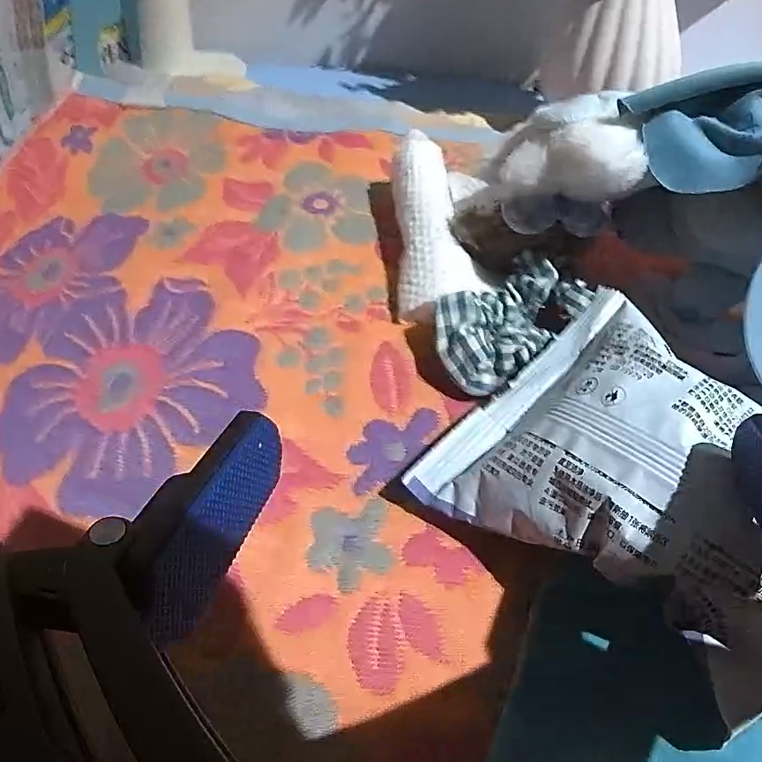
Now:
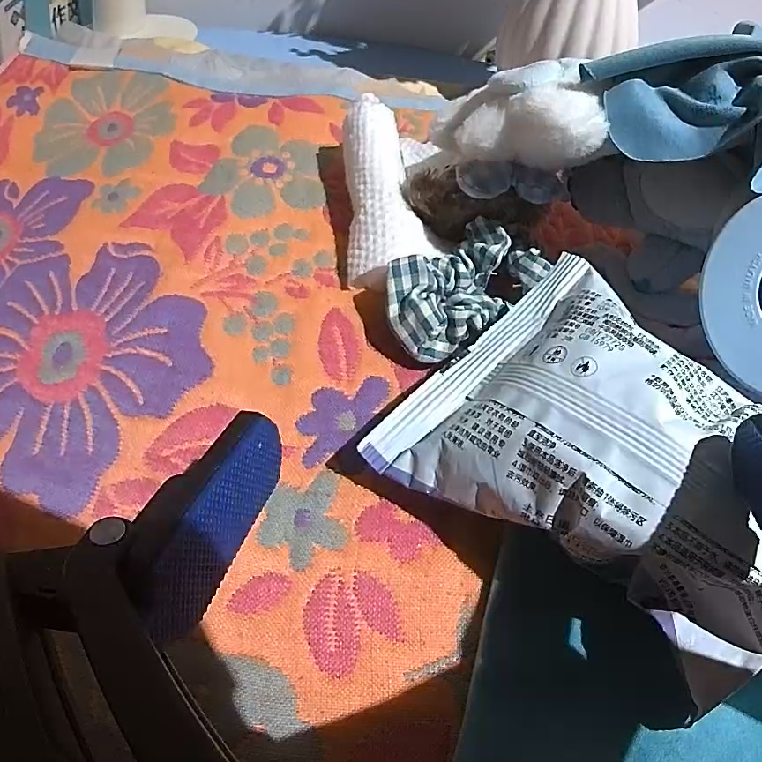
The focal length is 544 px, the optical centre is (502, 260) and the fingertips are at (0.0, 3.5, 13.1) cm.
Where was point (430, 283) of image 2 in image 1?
[478, 318]
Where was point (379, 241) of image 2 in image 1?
[429, 276]
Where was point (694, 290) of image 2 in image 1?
[739, 318]
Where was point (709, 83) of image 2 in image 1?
[746, 111]
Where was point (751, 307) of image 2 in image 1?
out of view
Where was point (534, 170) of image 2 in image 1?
[580, 203]
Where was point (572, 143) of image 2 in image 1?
[613, 178]
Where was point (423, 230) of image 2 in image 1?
[472, 264]
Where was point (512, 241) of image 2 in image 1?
[559, 273]
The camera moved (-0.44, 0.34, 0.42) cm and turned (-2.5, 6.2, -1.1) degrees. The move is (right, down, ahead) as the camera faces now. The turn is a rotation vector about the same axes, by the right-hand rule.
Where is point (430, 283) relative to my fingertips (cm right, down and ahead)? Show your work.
Same point in image 1: (478, 318)
Lens distortion: small
With the camera's turn undone = (478, 318) rotated by (2.5, -6.2, 1.1) degrees = (418, 294)
Shift in x = 418 - 430 = -12 px
Pixels from centre = 418 - 502 = -84 px
Depth = (focal length · move right - pixels from centre · move ahead) / shift = (544 · (-0.44) - (-84) · 0.42) / (-12) = (-239.36 - (-35.28)) / (-12) = -204.08 / (-12) = 17.0 cm
Right of the camera = (x - centre x) · depth / focal length = (430 - 502) · 17.0 / 544 = -2.2 cm
Down from the camera = (y - centre y) · depth / focal length = (283 - 260) · 17.0 / 544 = 0.7 cm
Offset = (right, down, depth) - fingertips = (-2.2, 0.7, 17.0) - (0.0, 3.5, 13.1) = (-2.2, -2.8, 3.9) cm
Would the fingertips close on that exact spot? no
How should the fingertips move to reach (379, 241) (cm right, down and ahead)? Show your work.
Same point in image 1: (429, 276)
Lens distortion: too large to triangulate
Depth by eye ≈ 19.3 cm
Right of the camera = (x - centre x) · depth / focal length = (379 - 502) · 19.3 / 544 = -4.4 cm
Down from the camera = (y - centre y) · depth / focal length = (241 - 260) · 19.3 / 544 = -0.7 cm
Offset = (right, down, depth) - fingertips = (-4.4, -0.7, 19.3) - (0.0, 3.5, 13.1) = (-4.4, -4.2, 6.2) cm
Would the fingertips close on that exact spot? no
